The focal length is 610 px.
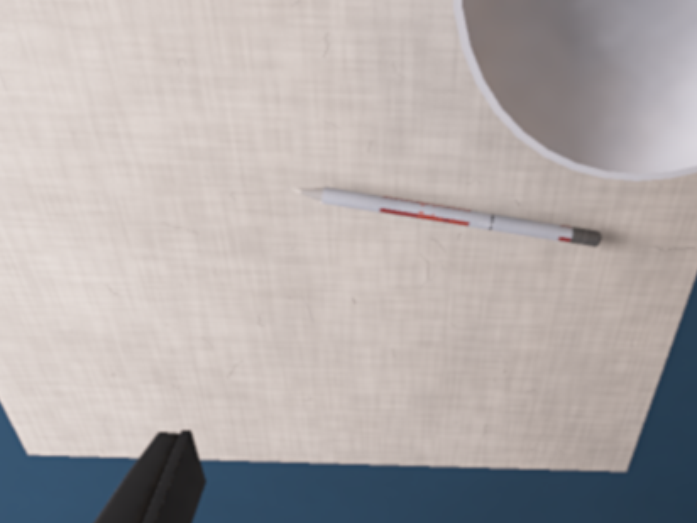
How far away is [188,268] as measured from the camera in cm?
33.1

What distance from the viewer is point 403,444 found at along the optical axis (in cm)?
38.9

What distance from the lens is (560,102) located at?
0.805 ft

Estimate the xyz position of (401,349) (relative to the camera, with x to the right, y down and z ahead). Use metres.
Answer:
(0.031, 0.050, 0.346)

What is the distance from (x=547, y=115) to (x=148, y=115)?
0.17 metres

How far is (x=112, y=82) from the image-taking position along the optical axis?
0.922 feet

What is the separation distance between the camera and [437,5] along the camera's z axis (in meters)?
0.25

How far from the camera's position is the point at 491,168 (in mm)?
281

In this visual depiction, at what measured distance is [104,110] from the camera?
0.29 meters

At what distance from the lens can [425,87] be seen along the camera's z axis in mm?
265

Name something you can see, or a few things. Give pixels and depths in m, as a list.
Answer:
- pen (452, 215): 0.288 m
- bowl (657, 56): 0.243 m

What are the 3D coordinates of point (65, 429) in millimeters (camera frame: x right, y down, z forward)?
(-178, 107, 410)

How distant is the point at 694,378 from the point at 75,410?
14.80 inches
